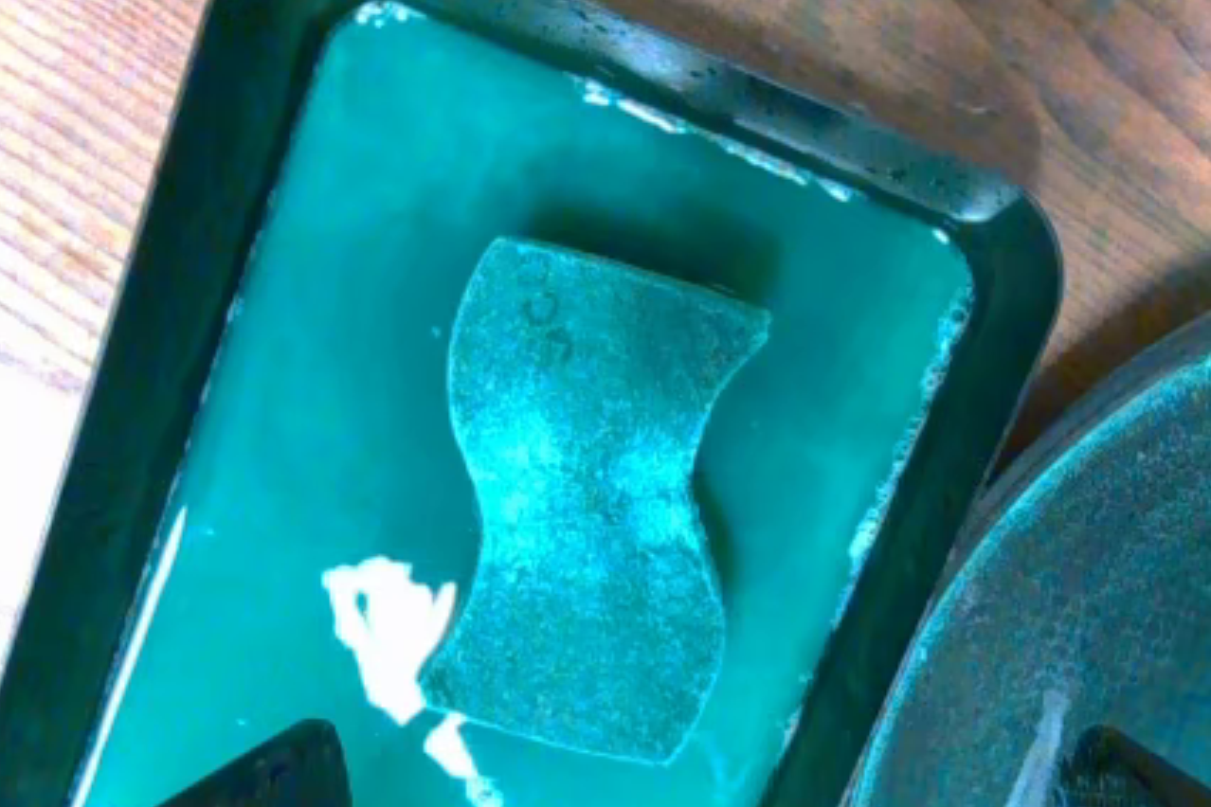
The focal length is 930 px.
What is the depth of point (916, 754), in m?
0.257
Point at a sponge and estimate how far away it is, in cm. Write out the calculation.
Pixel: (601, 348)
Edges: (553, 743), (619, 264)
Apparent size = sqrt((619 - 553)^2 + (743 - 264)^2) = 484 px
True size: about 11.5 cm
Depth = focal length * true size / apparent size = 930 * 11.5 / 484 = 22.1 cm
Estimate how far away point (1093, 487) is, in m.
0.250
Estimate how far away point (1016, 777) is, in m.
0.260
